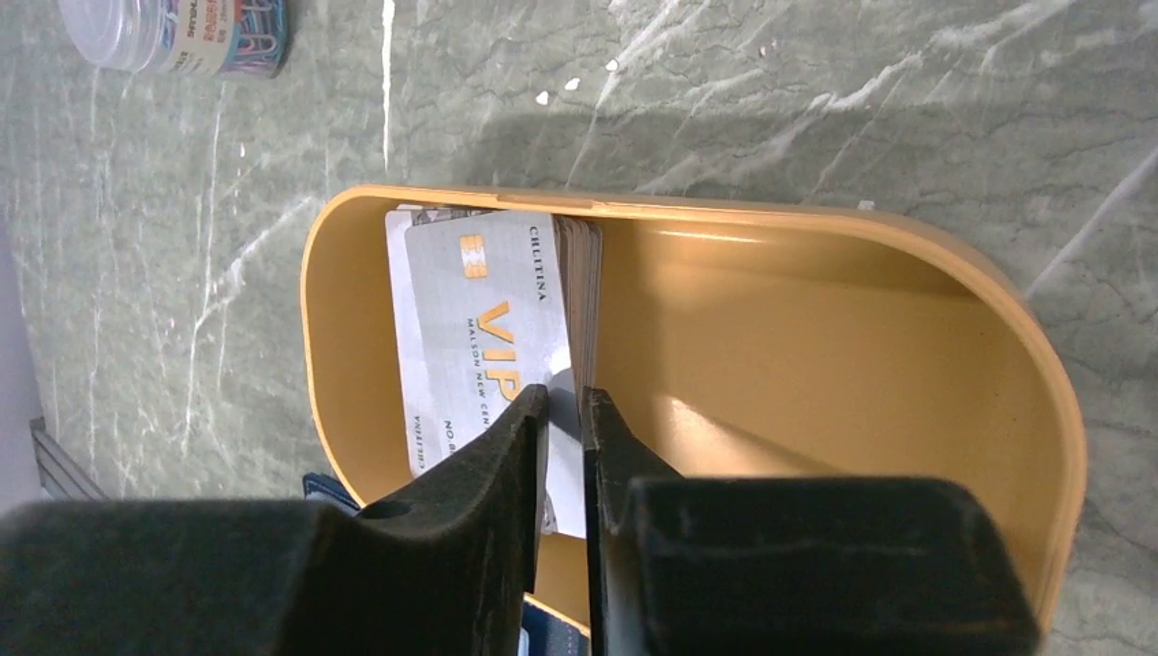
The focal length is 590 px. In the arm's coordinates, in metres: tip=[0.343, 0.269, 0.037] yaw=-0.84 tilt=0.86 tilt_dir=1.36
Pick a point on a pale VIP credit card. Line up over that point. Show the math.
Pale VIP credit card: pixel (484, 258)
Going straight down, the gripper lands at: (618, 376)
Gap right in the image: about -0.025 m
Gap up in the image: about 0.033 m
Image right, in the arm's axes = (cos(yaw), sin(yaw)) = (cos(-0.84), sin(-0.84)) = (0.667, -0.745)
Image up, in the arm's axes = (-sin(yaw), cos(yaw)) = (0.745, 0.667)
Move = gap right * image right + gap up * image up = -0.025 * (0.667, -0.745) + 0.033 * (0.745, 0.667) = (0.008, 0.041) m
Target = tip + move = (0.343, 0.269) + (0.008, 0.041) = (0.351, 0.310) m
Distance to move = sqrt(0.008^2 + 0.041^2) = 0.042 m
Lined up already (within 0.02 m)? 0.042 >= 0.02, so no
